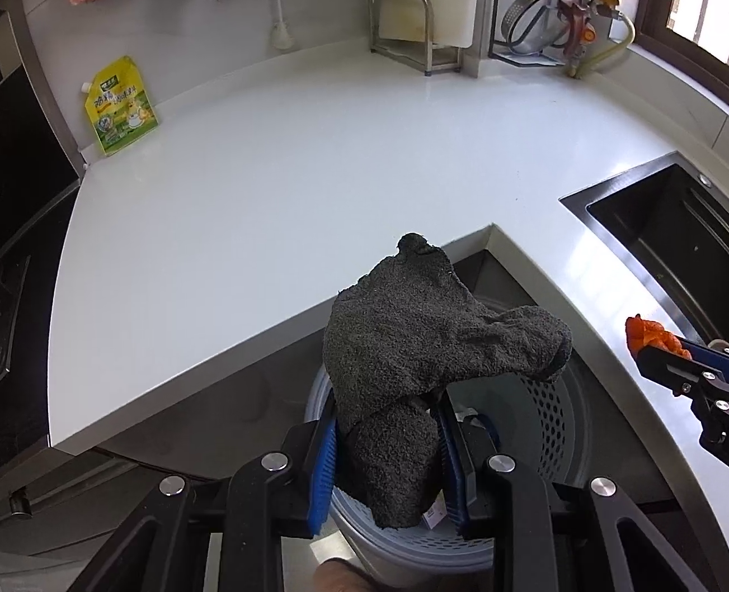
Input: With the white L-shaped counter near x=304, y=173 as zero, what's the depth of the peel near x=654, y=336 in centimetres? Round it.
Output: -22 cm
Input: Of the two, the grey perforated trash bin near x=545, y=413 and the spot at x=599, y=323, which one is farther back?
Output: the grey perforated trash bin near x=545, y=413
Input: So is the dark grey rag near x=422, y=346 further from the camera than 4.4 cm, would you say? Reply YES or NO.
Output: YES
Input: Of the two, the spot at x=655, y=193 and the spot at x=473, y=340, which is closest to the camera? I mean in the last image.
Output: the spot at x=473, y=340
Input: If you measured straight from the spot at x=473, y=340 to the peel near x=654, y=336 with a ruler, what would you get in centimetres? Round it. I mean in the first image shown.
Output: 13 cm
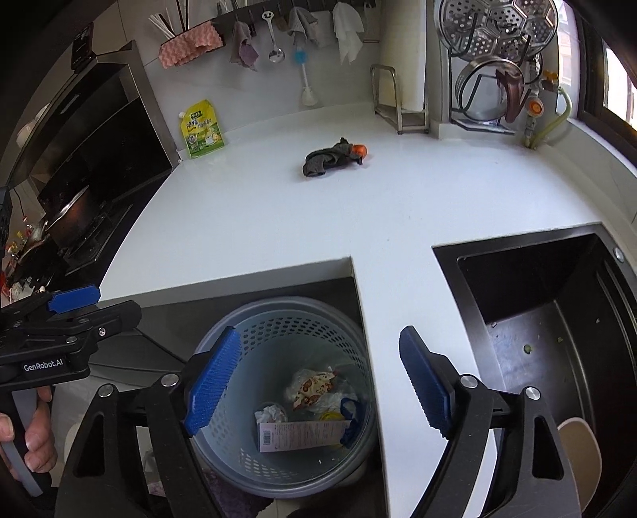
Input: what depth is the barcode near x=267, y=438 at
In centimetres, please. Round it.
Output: 33 cm
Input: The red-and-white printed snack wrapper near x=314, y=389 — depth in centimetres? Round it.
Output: 45 cm
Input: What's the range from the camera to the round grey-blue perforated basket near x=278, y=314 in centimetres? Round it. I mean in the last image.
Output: 35 cm
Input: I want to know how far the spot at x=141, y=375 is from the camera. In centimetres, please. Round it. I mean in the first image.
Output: 24 cm
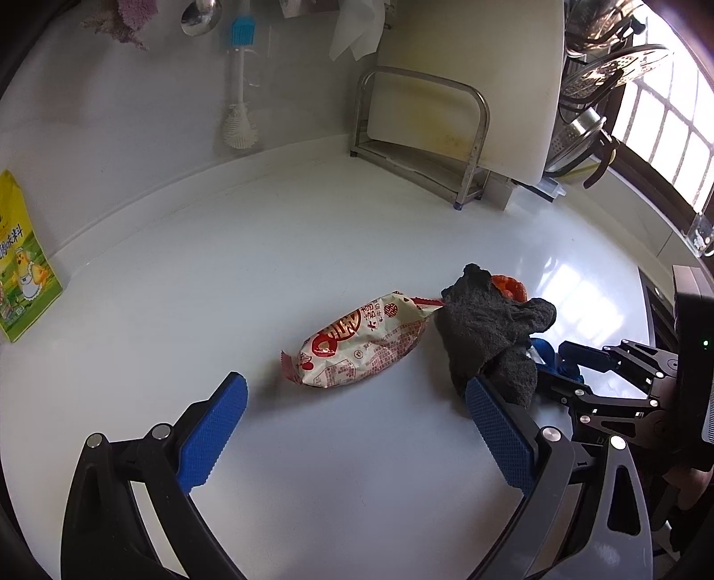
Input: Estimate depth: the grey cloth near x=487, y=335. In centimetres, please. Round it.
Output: 16 cm
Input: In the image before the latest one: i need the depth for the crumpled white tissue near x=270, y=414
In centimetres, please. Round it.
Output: 37 cm
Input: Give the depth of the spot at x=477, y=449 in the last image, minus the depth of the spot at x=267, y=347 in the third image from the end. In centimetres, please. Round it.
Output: -12 cm
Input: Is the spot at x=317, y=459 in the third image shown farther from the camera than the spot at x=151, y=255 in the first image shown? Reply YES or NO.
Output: NO
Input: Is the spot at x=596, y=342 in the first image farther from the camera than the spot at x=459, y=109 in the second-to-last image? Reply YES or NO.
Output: NO
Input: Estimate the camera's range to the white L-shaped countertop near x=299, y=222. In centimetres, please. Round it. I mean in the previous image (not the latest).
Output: 33 cm
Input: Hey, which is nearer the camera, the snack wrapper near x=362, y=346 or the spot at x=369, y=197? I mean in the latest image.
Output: the snack wrapper near x=362, y=346
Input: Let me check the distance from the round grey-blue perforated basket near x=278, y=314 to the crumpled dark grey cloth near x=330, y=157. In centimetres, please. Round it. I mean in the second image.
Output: 27 cm
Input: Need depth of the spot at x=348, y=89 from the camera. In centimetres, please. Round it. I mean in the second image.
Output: 58 cm
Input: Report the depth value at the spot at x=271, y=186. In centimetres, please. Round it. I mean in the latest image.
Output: 33 cm
